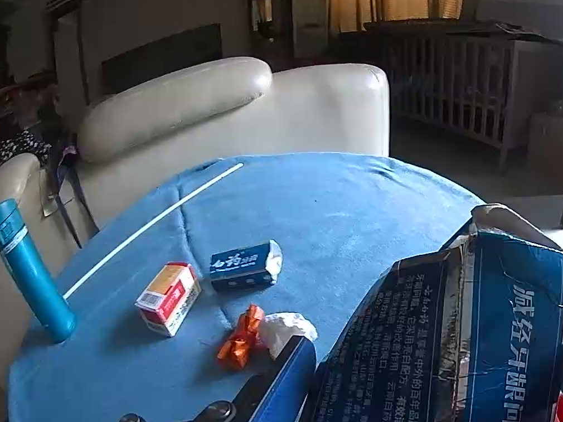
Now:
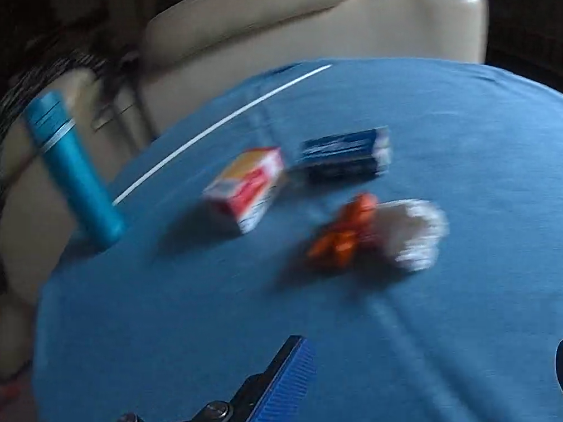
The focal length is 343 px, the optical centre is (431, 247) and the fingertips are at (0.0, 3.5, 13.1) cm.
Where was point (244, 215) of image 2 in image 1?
[167, 322]
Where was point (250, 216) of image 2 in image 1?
[172, 323]
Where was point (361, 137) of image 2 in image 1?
[256, 251]
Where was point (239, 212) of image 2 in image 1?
[163, 320]
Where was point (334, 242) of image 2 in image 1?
[233, 348]
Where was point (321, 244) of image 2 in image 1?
[225, 348]
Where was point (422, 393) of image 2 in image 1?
out of view
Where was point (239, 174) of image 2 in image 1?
[161, 288]
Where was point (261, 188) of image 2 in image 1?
[178, 299]
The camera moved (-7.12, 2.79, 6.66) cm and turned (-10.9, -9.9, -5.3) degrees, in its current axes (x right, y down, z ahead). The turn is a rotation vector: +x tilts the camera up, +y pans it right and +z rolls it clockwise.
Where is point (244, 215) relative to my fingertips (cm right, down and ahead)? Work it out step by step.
Same point in image 1: (167, 322)
Lens distortion: too large to triangulate
Depth by eye ≈ 29.3 cm
Right of the camera ≈ -18.0 cm
Down from the camera ≈ -3.1 cm
Offset = (right, down, depth) - fingertips = (-18.0, -3.1, 29.3) - (0.0, 3.5, 13.1) = (-18.0, -6.6, 16.2) cm
Between the fingers? no
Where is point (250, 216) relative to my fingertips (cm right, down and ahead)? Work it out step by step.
Same point in image 1: (172, 323)
Lens distortion: too large to triangulate
Depth by eye ≈ 30.3 cm
Right of the camera ≈ -17.8 cm
Down from the camera ≈ -3.1 cm
Offset = (right, down, depth) - fingertips = (-17.8, -3.1, 30.3) - (0.0, 3.5, 13.1) = (-17.8, -6.6, 17.2) cm
Between the fingers? no
